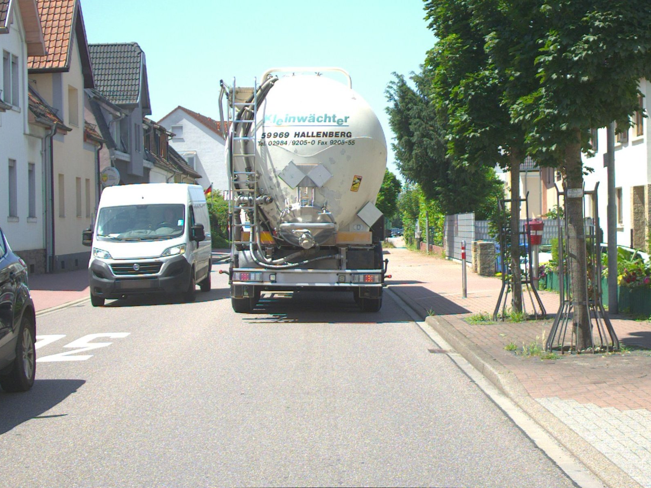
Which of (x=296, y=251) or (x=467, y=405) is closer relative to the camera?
(x=467, y=405)

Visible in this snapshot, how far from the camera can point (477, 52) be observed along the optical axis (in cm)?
1895

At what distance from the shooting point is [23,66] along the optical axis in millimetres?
37846

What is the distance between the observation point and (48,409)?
11414 millimetres

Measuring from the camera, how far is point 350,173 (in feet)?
67.8

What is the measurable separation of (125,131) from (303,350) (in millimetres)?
41068

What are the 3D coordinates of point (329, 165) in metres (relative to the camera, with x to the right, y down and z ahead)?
(0.06, -1.14, 20.49)

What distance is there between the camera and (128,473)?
27.7ft

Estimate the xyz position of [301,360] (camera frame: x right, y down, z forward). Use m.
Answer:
(-0.27, 1.27, 15.37)

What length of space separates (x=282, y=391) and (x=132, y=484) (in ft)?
14.8

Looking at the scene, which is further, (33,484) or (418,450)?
(418,450)

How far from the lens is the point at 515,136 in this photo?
61.5 ft

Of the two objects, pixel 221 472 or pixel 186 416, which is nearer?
pixel 221 472

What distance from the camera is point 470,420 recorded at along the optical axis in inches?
422

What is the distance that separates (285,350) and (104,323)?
6.06 meters

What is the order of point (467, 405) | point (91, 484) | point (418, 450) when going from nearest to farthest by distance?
point (91, 484) → point (418, 450) → point (467, 405)

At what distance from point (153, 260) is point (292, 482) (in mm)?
19581

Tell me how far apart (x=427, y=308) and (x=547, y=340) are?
8.05 m

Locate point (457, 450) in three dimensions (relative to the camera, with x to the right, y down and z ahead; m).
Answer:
(0.88, 1.37, 9.31)

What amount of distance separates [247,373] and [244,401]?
213 centimetres

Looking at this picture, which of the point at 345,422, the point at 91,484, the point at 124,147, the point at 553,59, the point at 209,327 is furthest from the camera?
the point at 124,147

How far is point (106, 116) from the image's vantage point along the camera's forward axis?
5503 centimetres

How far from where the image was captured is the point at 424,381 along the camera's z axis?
13.3m
